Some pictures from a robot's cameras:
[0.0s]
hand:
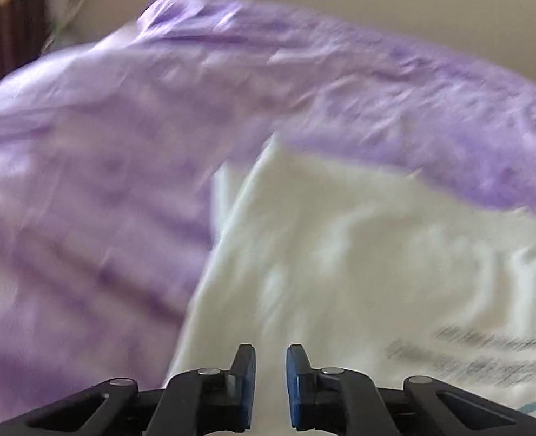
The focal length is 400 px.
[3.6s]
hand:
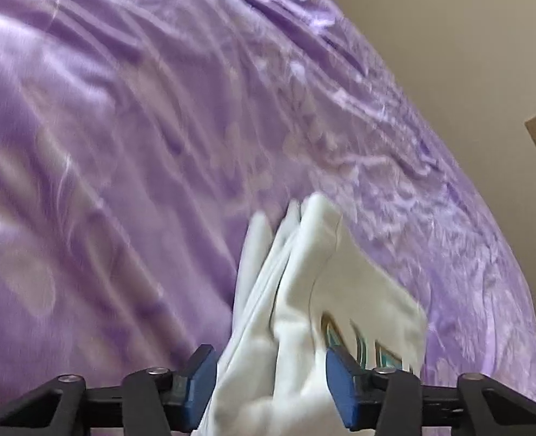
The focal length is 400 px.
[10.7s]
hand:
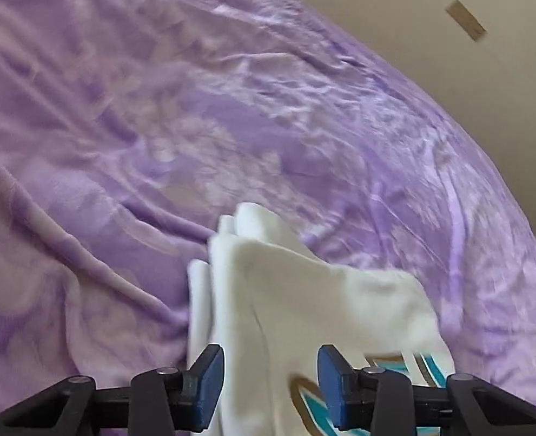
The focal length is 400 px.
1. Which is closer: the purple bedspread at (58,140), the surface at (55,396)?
the surface at (55,396)
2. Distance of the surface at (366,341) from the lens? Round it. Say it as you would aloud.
thirty centimetres
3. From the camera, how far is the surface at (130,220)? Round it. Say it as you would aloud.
twenty-four centimetres
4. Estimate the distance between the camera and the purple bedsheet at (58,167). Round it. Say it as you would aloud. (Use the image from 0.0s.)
twenty-seven centimetres
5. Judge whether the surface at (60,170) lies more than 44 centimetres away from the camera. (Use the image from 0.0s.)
no
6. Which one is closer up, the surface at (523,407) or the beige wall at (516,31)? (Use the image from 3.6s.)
the surface at (523,407)
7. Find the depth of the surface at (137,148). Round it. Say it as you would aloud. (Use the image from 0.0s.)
thirty-three centimetres
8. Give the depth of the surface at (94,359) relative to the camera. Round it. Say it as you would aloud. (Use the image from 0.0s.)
sixteen centimetres
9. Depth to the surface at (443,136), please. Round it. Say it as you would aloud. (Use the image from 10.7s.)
one hundred six centimetres
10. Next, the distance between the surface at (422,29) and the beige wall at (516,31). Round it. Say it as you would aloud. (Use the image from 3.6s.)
forty-seven centimetres
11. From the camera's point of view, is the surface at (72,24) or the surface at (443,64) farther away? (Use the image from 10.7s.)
the surface at (443,64)
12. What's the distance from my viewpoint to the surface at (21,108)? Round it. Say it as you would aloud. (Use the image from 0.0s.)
thirty-one centimetres
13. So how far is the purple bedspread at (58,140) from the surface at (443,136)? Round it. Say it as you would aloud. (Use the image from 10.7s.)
one hundred five centimetres
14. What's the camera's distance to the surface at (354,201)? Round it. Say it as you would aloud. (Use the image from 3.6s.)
forty-nine centimetres
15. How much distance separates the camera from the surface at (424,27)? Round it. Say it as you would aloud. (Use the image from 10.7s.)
one hundred seventy-two centimetres
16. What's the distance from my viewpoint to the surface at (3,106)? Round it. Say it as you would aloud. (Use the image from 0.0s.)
thirty-two centimetres
